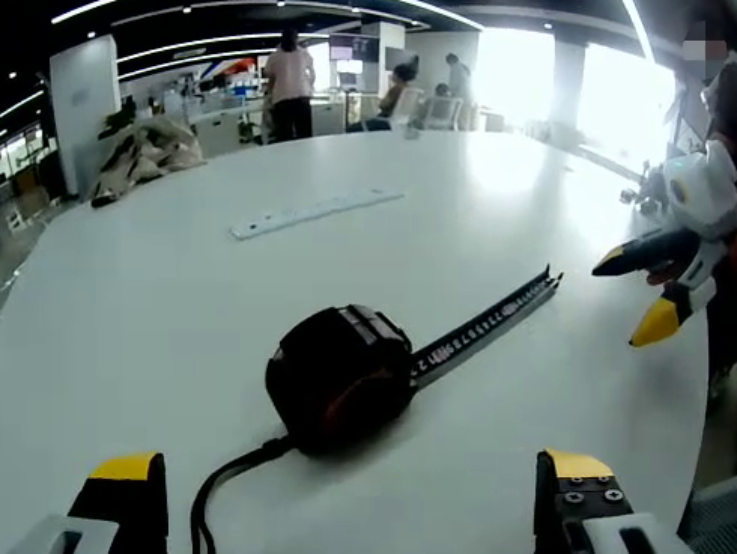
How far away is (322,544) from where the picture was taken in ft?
0.43

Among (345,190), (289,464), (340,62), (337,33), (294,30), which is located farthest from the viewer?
(340,62)

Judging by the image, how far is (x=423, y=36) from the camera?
4894 millimetres

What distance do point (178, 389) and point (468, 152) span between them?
1.01m

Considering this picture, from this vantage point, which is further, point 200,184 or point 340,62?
point 340,62

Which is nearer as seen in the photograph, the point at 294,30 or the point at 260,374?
the point at 260,374

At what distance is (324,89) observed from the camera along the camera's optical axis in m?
3.38

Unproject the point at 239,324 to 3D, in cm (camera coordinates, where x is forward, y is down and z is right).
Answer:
(27.4, 4.2, -11.8)

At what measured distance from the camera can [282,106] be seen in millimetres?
2563

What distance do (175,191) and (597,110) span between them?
5136mm

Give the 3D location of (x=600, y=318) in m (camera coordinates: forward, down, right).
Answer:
(0.299, 0.043, 0.272)

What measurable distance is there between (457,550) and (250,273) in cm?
32.5

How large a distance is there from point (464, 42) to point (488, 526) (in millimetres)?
6342

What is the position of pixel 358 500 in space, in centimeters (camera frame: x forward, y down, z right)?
(15.5, 13.2, -0.6)

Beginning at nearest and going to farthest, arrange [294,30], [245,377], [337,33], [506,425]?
[506,425]
[245,377]
[294,30]
[337,33]

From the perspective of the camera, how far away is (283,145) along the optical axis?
927mm

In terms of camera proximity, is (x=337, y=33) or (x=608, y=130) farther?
(x=608, y=130)

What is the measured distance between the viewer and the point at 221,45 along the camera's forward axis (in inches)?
188.32

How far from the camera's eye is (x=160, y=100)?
3802 mm

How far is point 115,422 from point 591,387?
40.6 cm

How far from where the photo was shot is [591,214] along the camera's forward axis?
602 millimetres

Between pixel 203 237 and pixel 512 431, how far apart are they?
0.44 m

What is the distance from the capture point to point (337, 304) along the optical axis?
0.30 meters
